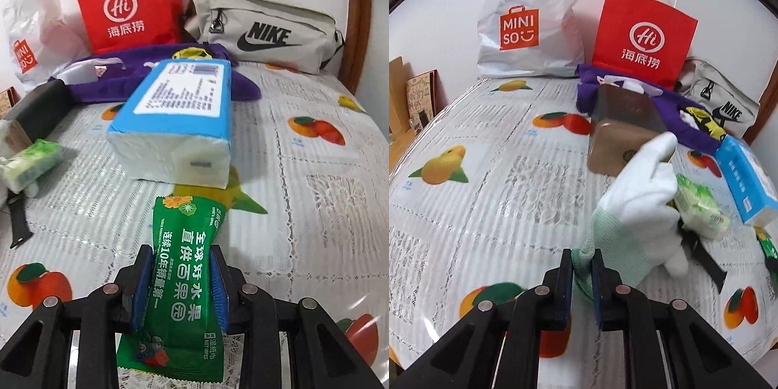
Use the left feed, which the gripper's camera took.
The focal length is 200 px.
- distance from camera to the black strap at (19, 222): 0.151 m
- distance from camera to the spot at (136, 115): 0.138 m
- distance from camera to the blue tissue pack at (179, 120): 0.131 m
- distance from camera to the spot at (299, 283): 0.116 m
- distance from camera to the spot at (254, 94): 0.251 m
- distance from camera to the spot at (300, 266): 0.123 m
